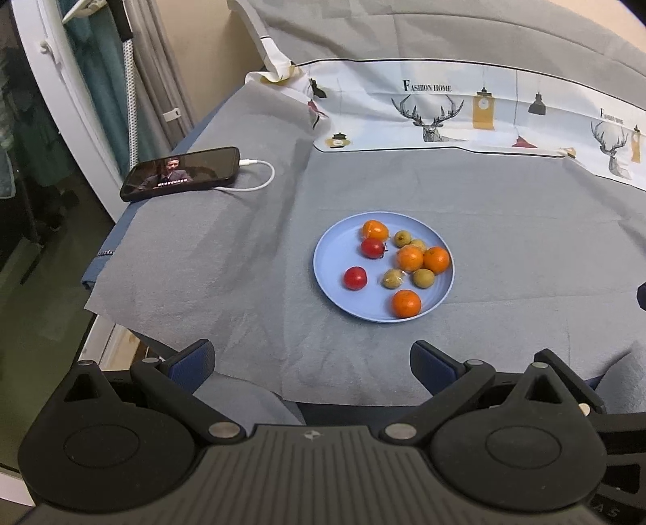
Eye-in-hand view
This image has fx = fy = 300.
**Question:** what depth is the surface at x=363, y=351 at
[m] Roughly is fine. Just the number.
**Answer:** 0.35

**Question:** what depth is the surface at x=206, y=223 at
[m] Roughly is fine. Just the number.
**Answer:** 0.30

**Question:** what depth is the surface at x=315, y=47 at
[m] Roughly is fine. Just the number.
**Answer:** 0.56

